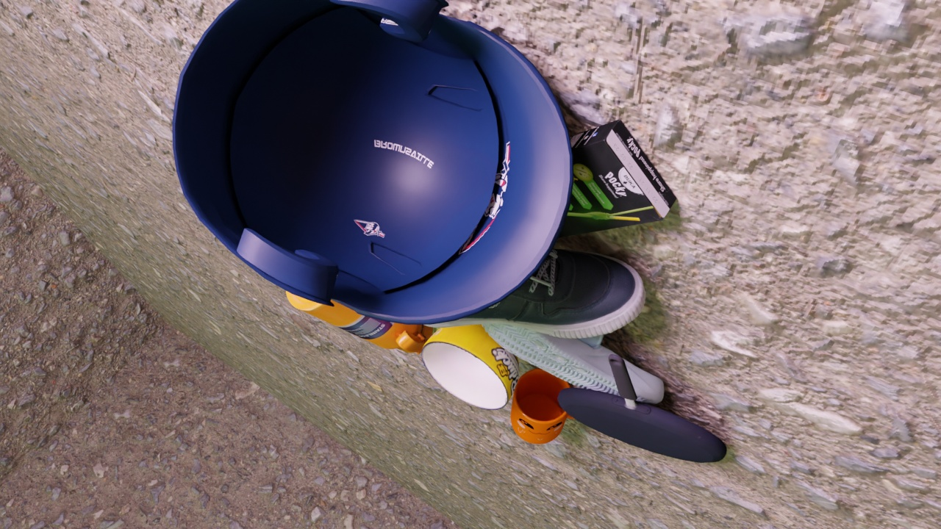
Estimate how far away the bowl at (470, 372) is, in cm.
79.5
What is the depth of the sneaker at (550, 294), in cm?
61.4
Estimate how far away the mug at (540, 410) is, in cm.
93.0
